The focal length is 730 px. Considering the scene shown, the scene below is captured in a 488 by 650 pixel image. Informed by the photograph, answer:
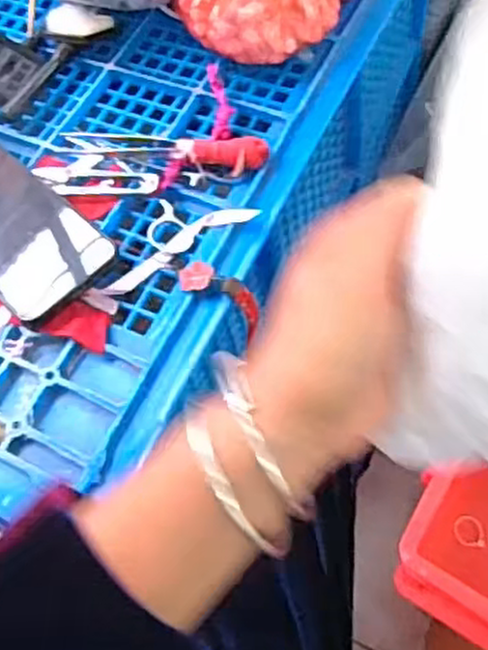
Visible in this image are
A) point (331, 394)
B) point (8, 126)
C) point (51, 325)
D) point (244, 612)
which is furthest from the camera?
point (8, 126)

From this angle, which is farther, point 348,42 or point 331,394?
point 348,42

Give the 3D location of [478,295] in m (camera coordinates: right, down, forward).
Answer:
(0.085, -0.011, 0.263)

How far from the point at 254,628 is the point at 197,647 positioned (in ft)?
0.16

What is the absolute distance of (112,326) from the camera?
48.5cm

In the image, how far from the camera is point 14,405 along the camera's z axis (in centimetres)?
46.3

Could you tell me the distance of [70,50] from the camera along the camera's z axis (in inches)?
23.09

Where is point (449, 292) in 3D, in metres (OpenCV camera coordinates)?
(0.075, -0.012, 0.267)

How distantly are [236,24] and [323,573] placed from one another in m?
0.41

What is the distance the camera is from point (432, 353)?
28.4 centimetres

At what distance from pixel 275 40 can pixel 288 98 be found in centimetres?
4.6

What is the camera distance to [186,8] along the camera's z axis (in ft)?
1.86

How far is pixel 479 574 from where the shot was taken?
585mm

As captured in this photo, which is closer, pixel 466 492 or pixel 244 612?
pixel 244 612

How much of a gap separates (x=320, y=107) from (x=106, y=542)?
363 mm

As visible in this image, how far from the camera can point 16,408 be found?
1.516ft

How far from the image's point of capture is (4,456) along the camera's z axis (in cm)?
45.1

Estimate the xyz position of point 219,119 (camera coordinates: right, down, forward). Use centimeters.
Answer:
(-1.8, -15.5, 53.7)

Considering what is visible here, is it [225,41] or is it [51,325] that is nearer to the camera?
[51,325]

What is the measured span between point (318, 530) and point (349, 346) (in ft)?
1.05

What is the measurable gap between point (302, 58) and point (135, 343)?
0.27 metres

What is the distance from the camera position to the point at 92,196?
20.95 inches

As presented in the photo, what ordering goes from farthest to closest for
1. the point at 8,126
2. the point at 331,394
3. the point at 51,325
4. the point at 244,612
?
the point at 8,126 → the point at 244,612 → the point at 51,325 → the point at 331,394
